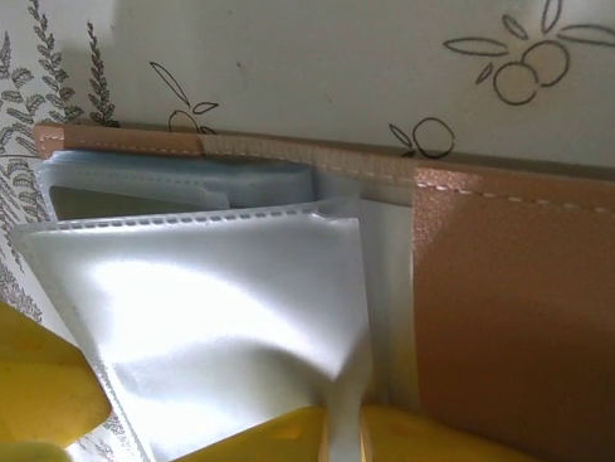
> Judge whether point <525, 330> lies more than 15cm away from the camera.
No.
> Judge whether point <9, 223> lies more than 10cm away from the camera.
Yes.
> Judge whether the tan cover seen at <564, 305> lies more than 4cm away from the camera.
Yes.
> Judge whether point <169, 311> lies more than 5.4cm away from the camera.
Yes.
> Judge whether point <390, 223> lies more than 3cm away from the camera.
Yes.
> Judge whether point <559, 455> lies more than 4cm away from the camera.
Yes.
